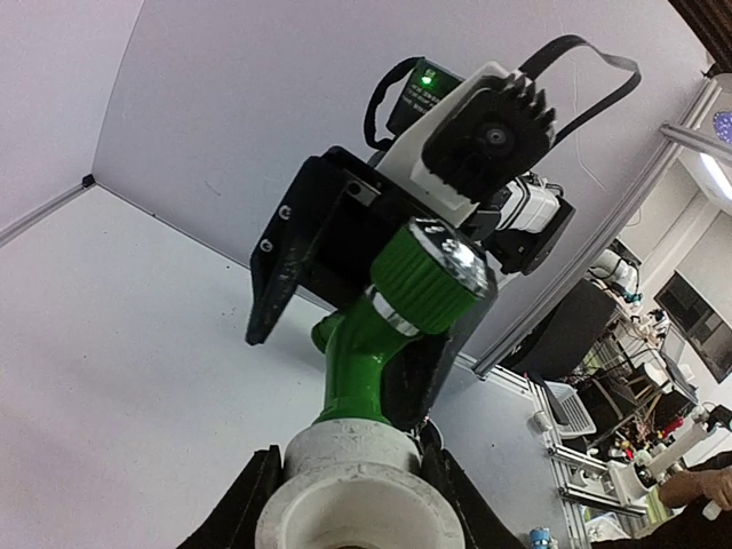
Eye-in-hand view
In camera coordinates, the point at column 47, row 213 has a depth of twenty-three inches.
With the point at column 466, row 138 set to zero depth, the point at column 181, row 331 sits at seventeen inches.
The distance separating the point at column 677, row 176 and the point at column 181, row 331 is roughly two hundred thirty-nine inches.
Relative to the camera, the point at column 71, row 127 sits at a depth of twenty-three inches.
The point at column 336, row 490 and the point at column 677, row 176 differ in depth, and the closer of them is the point at column 336, row 490.
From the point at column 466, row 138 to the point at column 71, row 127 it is thirty inches.
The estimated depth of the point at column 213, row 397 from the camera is twenty-one inches.
